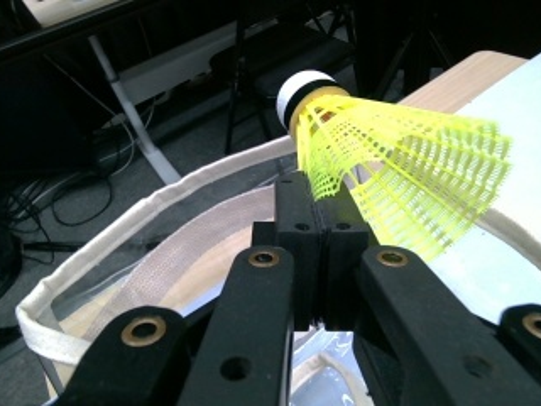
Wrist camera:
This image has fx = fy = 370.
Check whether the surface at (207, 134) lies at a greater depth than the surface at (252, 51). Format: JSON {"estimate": true}
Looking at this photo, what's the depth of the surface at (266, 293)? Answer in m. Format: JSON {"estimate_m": 0.066}
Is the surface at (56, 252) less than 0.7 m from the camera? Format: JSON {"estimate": false}
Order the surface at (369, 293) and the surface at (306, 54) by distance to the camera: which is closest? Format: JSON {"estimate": "surface at (369, 293)"}
